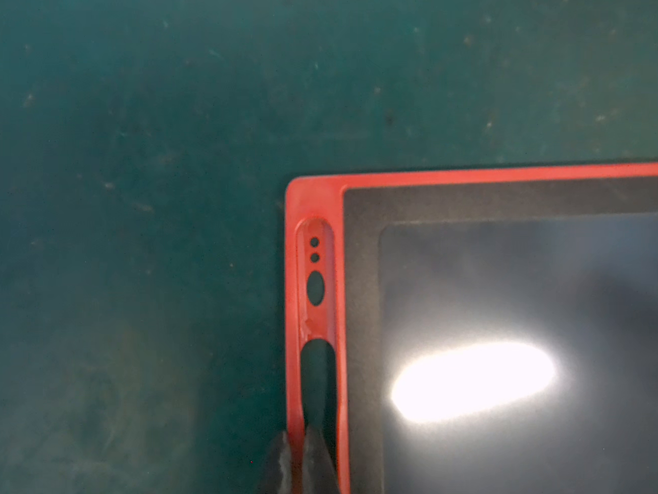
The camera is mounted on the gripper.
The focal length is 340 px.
which direction should the robot hand go, and how much, to face the red-framed tablet @ (340, 209) straight on
A. right: 1.1 centimetres; up: 5.5 centimetres
B. right: 1.1 centimetres; down: 5.5 centimetres
=> A. right: 1.1 centimetres; up: 5.5 centimetres
How far forward must the end effector still travel before its fingertips draw level with the red-framed tablet @ (340, 209)?
A. 4.7 centimetres
B. 1.9 centimetres
C. 3.0 centimetres
D. 7.3 centimetres
=> B. 1.9 centimetres
